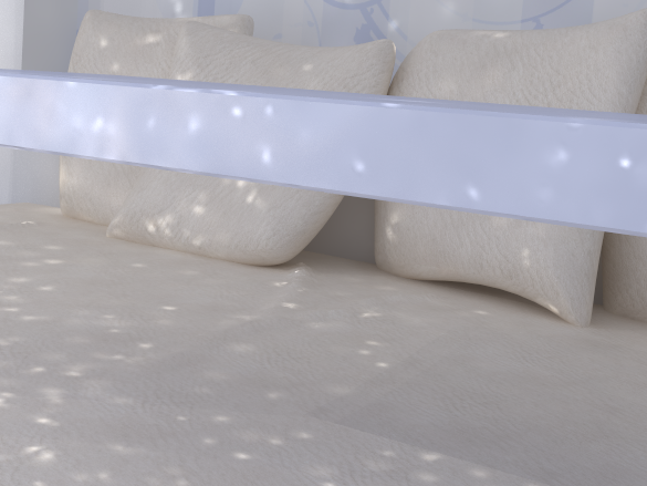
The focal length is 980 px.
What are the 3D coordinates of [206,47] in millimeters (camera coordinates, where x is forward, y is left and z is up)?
(2040, 247, 413)

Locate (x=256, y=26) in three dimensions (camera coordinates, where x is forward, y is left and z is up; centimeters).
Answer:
(236, 16, 53)

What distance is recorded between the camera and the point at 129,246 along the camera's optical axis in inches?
77.5

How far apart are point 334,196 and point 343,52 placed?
311 millimetres

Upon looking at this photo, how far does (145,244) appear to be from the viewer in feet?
6.55

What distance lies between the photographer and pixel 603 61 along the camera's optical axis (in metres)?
1.64

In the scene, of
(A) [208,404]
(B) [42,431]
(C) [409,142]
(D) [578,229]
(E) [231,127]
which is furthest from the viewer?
(D) [578,229]

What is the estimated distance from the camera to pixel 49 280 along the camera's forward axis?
1.61 meters

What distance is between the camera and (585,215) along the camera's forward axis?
608mm

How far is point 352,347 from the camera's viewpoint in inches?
53.1

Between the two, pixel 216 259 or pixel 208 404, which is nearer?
pixel 208 404

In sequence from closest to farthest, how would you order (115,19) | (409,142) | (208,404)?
(409,142) → (208,404) → (115,19)

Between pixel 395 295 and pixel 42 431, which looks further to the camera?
pixel 395 295

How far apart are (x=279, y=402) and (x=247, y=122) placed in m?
0.47

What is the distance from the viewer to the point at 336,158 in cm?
69

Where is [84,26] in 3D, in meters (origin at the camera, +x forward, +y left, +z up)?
(2.33, 0.58, 0.53)

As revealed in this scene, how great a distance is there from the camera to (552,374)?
4.28ft

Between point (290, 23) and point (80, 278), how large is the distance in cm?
95

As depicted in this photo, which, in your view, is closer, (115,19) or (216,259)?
(216,259)

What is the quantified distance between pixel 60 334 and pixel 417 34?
3.92ft

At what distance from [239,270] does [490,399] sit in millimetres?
724

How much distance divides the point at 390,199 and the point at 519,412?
550 mm

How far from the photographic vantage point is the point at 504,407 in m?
1.16
